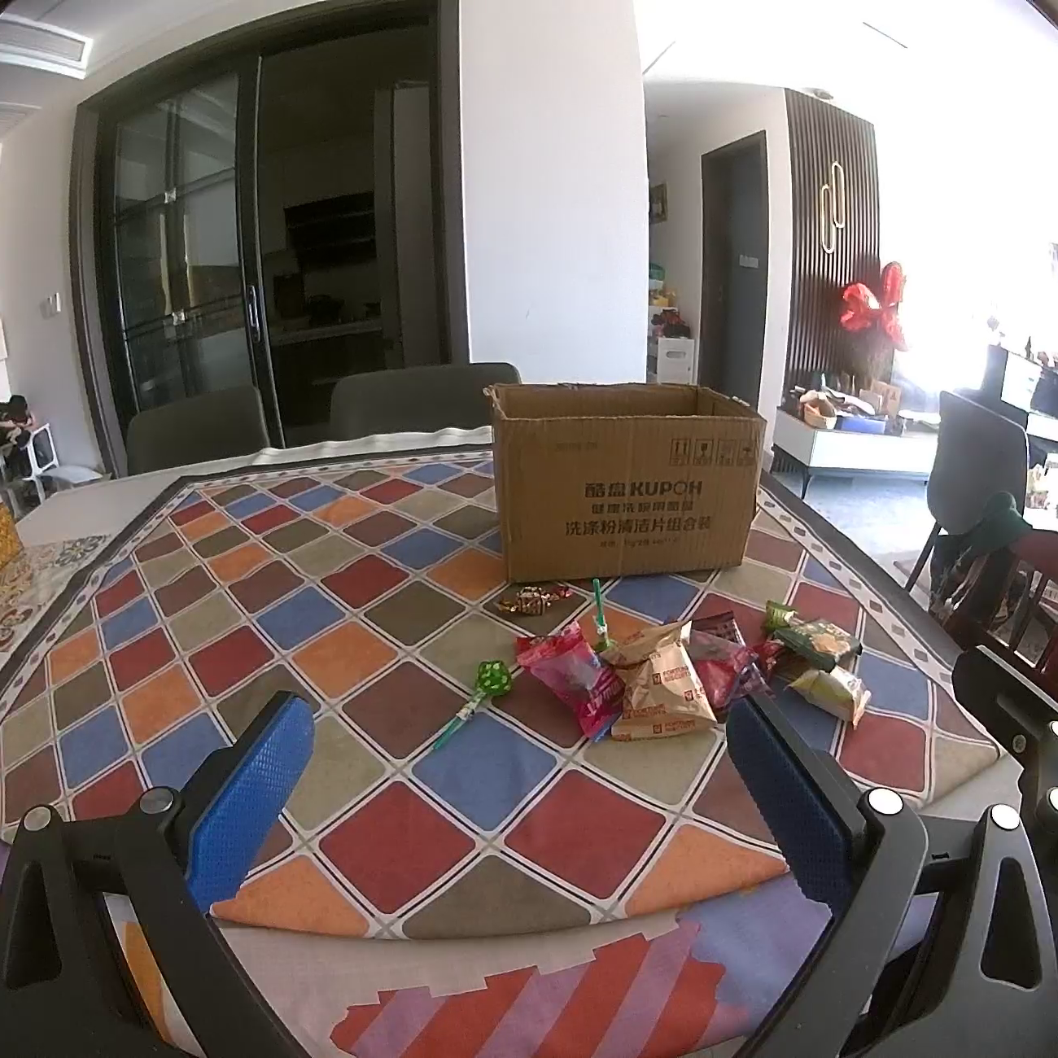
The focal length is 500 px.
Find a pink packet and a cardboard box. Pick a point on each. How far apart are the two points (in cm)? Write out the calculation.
Pink packet: at (564, 662), depth ≈ 31.2 cm
Cardboard box: at (609, 479), depth ≈ 39.4 cm
Offset across the image ≈ 13.5 cm
Depth offset = 39.4 − 31.2 = 8.2 cm
Straight-line distance = √(offset across the image² + depth offset²) = √(13.5² + 8.2²) = 15.8 cm
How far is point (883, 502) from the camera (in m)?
2.280
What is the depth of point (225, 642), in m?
0.380
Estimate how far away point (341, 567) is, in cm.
48.2
